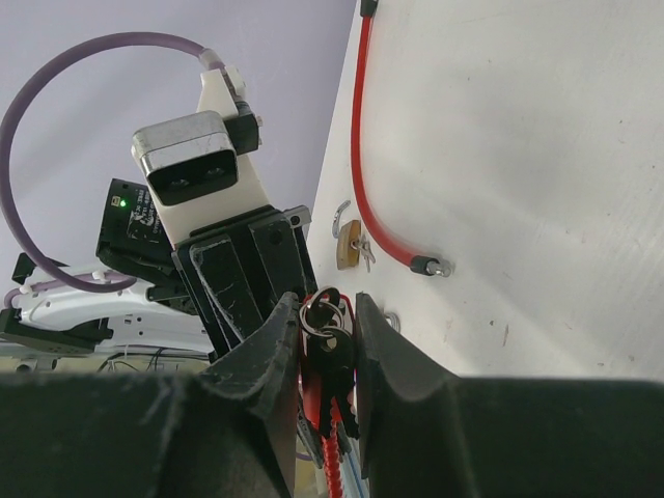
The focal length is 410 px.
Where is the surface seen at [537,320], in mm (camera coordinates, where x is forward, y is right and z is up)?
(249, 127, -42)

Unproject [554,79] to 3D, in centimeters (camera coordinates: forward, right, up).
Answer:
(25.7, 14.2, 11.1)

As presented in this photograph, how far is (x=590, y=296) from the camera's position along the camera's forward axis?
21.6 cm

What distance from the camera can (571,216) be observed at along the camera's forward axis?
0.233 m

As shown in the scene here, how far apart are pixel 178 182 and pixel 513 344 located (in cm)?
22.8

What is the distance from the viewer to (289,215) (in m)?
0.228

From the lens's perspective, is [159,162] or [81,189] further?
[81,189]

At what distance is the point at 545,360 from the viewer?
0.240 meters

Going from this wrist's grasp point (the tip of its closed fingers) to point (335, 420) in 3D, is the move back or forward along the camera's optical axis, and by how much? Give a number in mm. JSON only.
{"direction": "back", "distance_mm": 29}

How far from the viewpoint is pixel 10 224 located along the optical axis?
0.242m

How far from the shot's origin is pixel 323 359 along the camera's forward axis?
117mm

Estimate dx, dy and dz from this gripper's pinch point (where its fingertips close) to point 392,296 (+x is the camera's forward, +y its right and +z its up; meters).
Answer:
(0.296, 0.066, -0.031)

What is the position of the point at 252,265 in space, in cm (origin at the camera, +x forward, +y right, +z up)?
(21.2, -4.2, -0.7)

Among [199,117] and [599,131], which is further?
[599,131]

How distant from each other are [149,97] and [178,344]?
0.489 metres

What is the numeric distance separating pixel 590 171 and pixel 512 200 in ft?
0.204

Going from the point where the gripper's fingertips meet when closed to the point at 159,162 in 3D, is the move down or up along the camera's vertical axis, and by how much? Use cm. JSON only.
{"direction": "up", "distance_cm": 5.7}

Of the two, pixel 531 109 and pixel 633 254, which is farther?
pixel 531 109

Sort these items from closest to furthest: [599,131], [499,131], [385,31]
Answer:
[599,131] → [499,131] → [385,31]

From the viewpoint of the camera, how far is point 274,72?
797mm

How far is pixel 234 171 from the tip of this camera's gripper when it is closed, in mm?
95

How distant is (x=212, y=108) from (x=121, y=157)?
70.6cm

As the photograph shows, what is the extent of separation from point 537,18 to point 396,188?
221mm

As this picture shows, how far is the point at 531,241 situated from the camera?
261 millimetres

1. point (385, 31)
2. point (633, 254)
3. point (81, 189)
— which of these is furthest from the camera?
point (81, 189)

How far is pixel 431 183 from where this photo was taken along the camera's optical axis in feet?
1.289

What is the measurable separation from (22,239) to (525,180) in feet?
1.065
